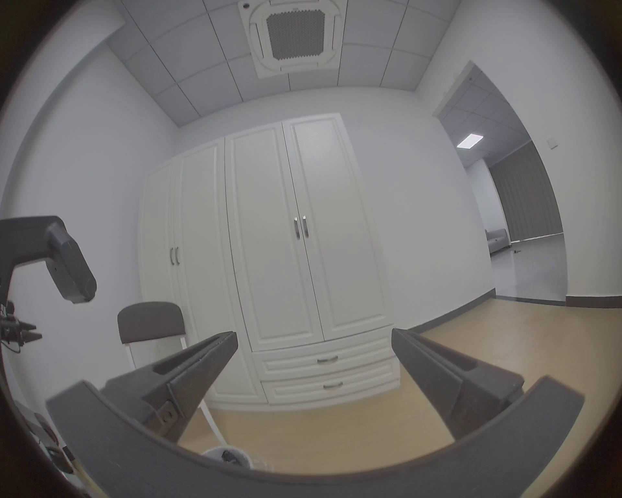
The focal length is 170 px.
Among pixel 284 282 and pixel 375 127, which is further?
pixel 375 127

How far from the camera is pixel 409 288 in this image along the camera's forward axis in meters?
1.355

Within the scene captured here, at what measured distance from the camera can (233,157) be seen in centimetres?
91.2

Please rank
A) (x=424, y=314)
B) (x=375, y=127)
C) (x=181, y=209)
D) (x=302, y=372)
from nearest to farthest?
1. (x=302, y=372)
2. (x=181, y=209)
3. (x=424, y=314)
4. (x=375, y=127)

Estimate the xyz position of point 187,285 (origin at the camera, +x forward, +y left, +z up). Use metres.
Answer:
(0.839, 0.725, -0.209)

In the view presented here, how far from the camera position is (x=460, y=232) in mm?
1385

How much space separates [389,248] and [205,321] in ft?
4.826

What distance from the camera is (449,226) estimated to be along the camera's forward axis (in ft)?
4.571

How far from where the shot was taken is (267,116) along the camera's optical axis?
1.554 metres

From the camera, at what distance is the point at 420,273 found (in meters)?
1.362

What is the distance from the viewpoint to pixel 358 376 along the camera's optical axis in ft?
2.542

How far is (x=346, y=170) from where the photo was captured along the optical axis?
0.889 meters

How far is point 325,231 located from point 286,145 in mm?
580

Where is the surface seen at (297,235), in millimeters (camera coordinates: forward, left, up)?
(860, 68, 74)

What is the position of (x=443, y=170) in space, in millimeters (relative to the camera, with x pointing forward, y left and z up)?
(1459, -1479, 878)

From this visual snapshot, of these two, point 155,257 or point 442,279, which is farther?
point 442,279

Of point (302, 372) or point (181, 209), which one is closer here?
point (302, 372)

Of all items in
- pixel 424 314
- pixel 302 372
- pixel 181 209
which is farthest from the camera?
pixel 424 314

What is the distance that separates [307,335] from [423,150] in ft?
6.883

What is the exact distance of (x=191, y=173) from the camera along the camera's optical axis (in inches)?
35.78

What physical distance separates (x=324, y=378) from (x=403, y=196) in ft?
5.198

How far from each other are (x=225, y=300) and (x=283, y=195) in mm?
656

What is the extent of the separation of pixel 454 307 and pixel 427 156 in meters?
1.618
